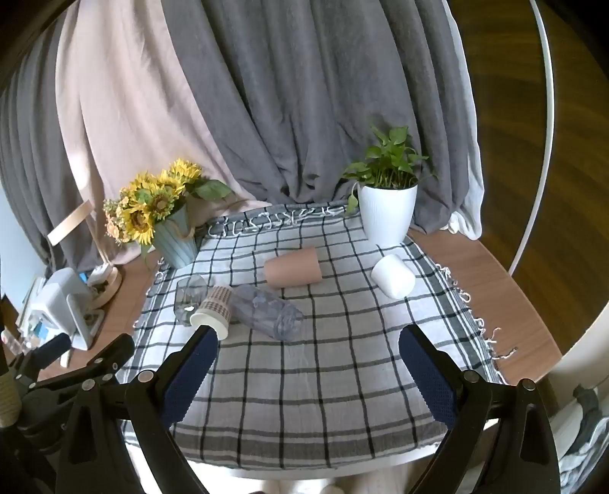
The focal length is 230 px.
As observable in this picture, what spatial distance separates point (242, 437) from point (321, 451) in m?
0.114

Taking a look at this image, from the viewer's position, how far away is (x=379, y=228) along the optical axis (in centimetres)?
52.1

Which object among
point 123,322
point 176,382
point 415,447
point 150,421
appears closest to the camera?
point 150,421

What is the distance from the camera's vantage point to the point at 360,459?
216 millimetres

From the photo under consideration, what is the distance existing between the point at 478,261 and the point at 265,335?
1.691 ft

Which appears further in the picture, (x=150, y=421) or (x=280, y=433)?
(x=280, y=433)

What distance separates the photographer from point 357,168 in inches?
17.11

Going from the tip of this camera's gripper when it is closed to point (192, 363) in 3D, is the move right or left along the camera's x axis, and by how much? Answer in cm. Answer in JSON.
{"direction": "left", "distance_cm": 4.9}

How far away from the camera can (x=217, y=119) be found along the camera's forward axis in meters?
0.478

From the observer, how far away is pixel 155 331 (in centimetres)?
42.0

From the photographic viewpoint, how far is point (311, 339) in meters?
0.381

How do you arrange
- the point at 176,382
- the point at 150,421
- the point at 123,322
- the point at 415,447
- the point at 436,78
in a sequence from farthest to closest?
1. the point at 123,322
2. the point at 436,78
3. the point at 415,447
4. the point at 176,382
5. the point at 150,421

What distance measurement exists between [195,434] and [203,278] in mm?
372

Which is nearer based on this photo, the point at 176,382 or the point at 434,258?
the point at 176,382

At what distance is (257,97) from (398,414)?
2.212 feet

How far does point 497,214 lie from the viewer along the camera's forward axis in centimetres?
42.6

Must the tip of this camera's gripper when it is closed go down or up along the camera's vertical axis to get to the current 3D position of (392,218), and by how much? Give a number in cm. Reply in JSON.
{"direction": "up", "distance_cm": 13.1}

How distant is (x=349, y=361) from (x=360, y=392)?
2.22 inches

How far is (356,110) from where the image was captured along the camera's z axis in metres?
0.494

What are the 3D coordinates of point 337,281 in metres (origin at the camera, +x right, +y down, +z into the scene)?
(0.060, 0.042, 0.478)

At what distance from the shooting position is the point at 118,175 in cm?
48.2

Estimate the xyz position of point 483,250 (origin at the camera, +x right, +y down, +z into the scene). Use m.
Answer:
(0.464, -0.029, 0.492)

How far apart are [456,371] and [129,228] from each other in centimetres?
57.3

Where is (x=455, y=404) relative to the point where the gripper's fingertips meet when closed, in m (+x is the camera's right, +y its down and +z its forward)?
(0.048, 0.011, -0.074)

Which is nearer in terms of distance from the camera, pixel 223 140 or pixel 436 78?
pixel 436 78

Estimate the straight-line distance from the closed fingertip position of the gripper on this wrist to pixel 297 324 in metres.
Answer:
0.286

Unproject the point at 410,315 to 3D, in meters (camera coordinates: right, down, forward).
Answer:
(0.183, 0.098, 0.384)
